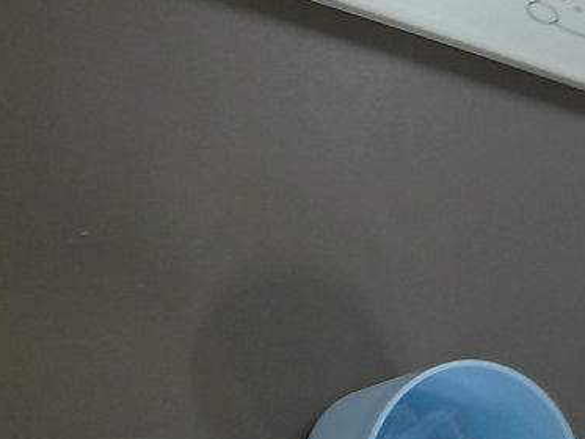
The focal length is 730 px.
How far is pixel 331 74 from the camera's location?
33.2cm

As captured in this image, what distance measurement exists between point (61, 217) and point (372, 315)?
0.132 m

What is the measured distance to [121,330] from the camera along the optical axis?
291mm

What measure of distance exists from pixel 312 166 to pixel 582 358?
0.505ft

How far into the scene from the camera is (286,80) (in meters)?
0.327

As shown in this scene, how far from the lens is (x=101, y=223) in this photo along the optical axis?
0.974ft

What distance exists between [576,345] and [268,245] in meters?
0.151

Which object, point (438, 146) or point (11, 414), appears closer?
point (11, 414)

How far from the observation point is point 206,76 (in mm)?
318

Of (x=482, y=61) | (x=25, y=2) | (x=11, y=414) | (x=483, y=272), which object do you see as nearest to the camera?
(x=11, y=414)

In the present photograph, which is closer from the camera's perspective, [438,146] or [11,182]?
[11,182]

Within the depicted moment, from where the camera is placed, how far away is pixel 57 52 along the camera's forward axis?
30.6 cm

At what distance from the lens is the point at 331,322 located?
0.309 m

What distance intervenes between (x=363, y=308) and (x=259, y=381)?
0.053 metres

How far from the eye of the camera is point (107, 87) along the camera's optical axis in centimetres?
30.8

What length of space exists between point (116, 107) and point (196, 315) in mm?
92

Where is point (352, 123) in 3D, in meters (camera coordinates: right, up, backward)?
(0.027, 0.044, -0.329)

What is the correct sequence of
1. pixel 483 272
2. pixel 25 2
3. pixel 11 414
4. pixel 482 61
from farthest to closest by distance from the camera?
1. pixel 482 61
2. pixel 483 272
3. pixel 25 2
4. pixel 11 414

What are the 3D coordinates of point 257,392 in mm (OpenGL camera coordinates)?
(-13, -69, -297)

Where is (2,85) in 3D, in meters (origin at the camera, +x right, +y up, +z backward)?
(-0.114, 0.053, -0.299)

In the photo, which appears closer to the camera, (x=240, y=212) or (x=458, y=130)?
(x=240, y=212)

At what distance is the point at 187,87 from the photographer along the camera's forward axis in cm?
31.6

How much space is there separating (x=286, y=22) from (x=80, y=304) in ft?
0.496
